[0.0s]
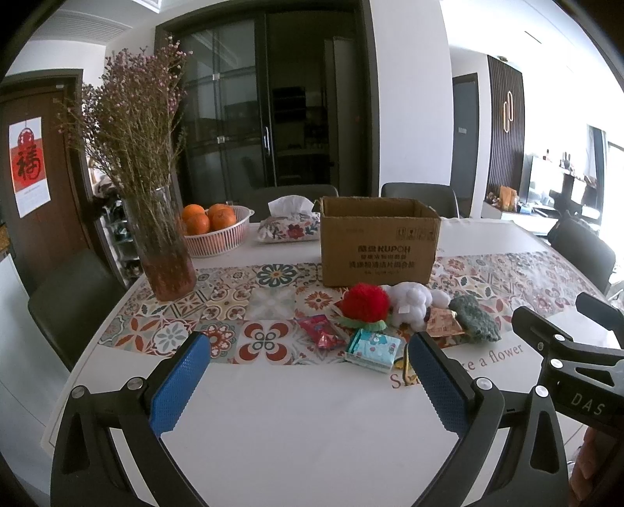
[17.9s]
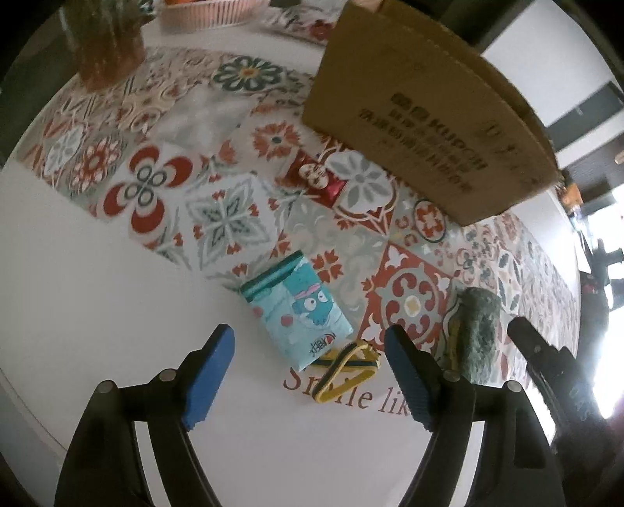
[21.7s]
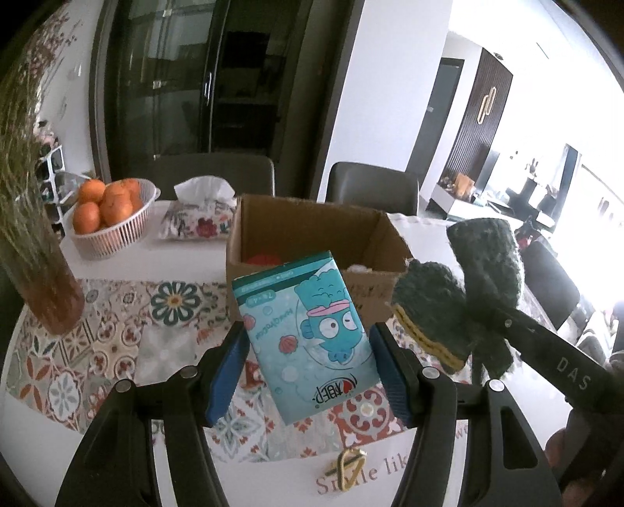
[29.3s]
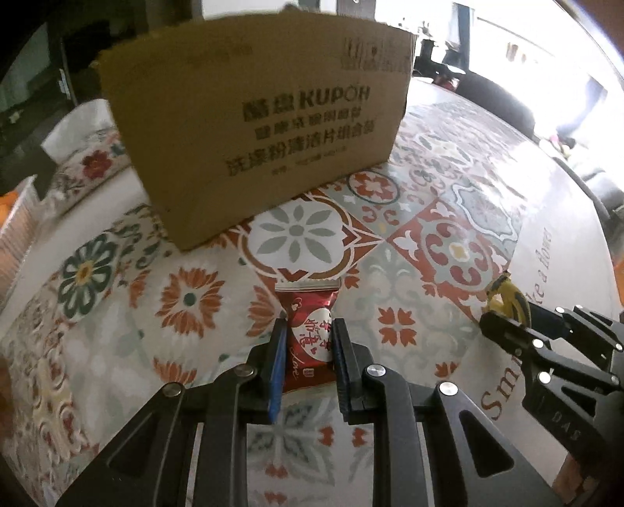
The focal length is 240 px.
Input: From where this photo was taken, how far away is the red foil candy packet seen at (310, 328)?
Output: roughly 0.11 m
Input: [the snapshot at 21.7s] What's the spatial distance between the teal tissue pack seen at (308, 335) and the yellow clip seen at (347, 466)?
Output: roughly 0.23 m
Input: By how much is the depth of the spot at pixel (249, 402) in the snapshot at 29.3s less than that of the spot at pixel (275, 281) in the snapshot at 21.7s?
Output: 0.04 m
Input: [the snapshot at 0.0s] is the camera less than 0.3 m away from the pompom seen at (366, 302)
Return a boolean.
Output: false
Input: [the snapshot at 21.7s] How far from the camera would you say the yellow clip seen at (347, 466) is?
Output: roughly 0.20 m
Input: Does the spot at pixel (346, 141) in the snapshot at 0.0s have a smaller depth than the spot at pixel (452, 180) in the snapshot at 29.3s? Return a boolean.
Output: false
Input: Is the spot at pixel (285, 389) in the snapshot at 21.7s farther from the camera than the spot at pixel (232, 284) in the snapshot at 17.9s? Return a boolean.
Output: false
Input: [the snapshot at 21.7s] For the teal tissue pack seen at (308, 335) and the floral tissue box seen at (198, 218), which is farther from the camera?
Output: the floral tissue box
